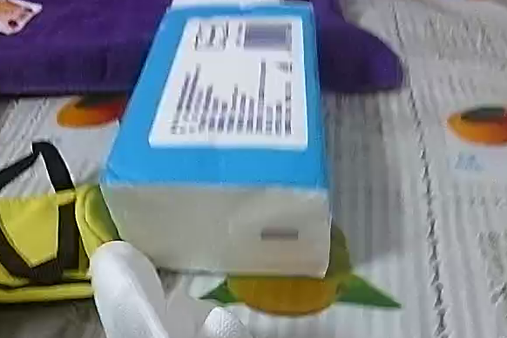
**Question:** For the blue tissue box near 213,179, the stationary target, which direction must the purple towel near 78,10 be moved horizontally in the image?
**Answer:** right

**Question:** In comparison to the blue tissue box near 213,179, how is the purple towel near 78,10 placed relative to the camera: farther or closer?
**Answer:** farther

**Question:** is the blue tissue box near 213,179 more than 10 cm across
Yes or no?
**Answer:** no

**Question:** To drag the purple towel near 78,10 across to the blue tissue box near 213,179, does it go up or down in the image?
**Answer:** down

